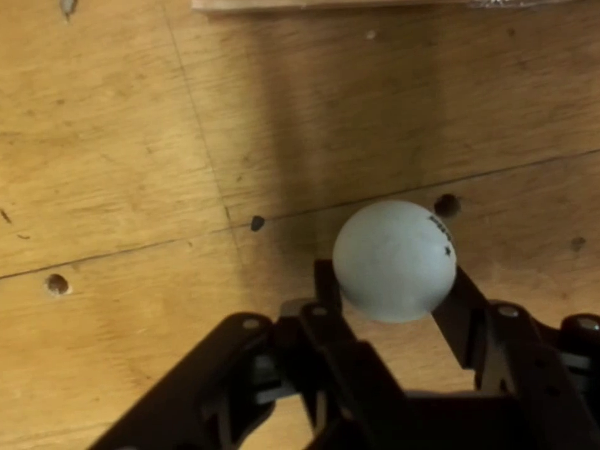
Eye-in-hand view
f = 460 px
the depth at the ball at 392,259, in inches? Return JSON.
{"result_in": 5.6}
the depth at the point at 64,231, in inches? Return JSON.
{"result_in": 7.3}
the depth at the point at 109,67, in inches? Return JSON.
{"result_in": 6.4}
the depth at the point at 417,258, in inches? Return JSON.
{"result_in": 5.6}
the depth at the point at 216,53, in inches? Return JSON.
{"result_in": 6.2}
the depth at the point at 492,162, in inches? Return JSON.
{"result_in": 6.3}
